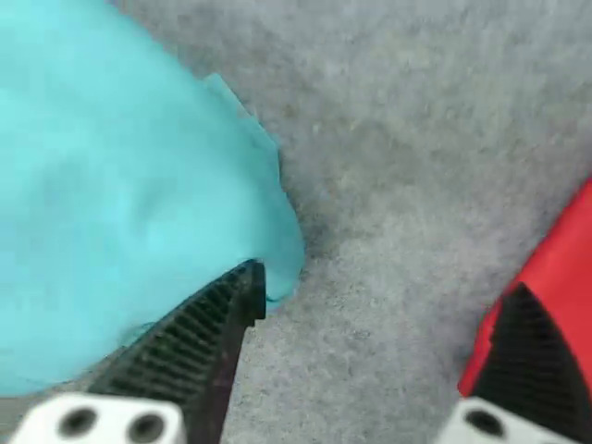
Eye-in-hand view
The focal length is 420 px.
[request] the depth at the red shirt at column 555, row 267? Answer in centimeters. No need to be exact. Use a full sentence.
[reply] The distance from the camera to the red shirt at column 555, row 267 is 19 centimeters.
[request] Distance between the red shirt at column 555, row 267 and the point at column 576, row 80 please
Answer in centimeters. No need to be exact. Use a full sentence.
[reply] The Euclidean distance from the red shirt at column 555, row 267 to the point at column 576, row 80 measures 8 centimeters.
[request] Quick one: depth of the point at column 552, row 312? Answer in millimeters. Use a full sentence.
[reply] The distance from the camera to the point at column 552, row 312 is 201 millimeters.
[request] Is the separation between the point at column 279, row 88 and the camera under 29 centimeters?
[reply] yep
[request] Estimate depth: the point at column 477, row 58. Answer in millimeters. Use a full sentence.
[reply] The point at column 477, row 58 has a depth from the camera of 175 millimeters.
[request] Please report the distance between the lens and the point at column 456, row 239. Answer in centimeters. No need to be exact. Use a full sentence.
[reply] In this image, the depth of the point at column 456, row 239 is roughly 20 centimeters.
